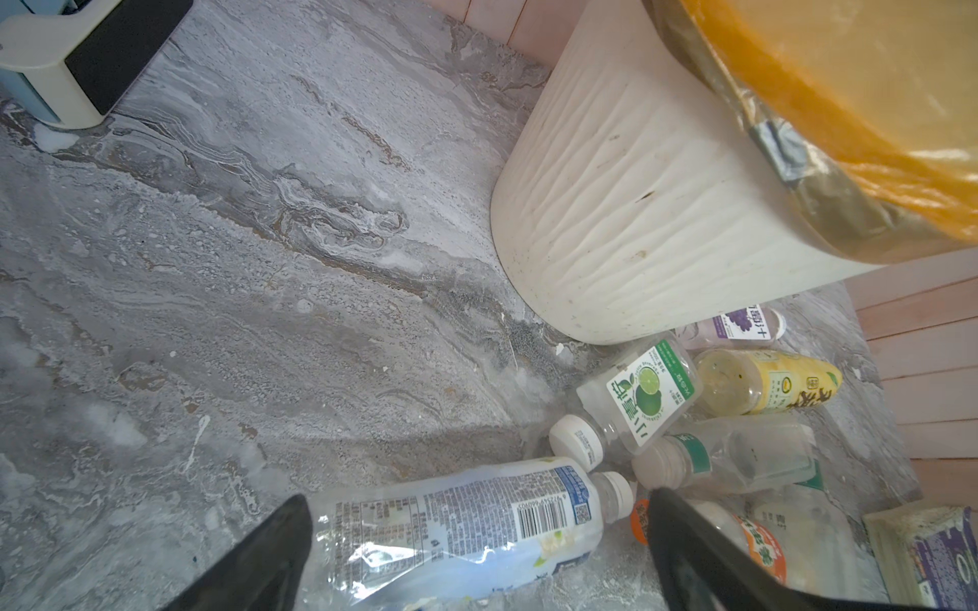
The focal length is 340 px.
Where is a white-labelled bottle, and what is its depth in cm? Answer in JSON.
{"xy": [735, 454], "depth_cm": 29.4}
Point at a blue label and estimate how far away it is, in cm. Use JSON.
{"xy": [568, 476], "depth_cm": 22.2}
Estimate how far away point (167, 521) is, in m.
0.184
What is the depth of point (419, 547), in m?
0.172
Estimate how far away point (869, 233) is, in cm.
14.2
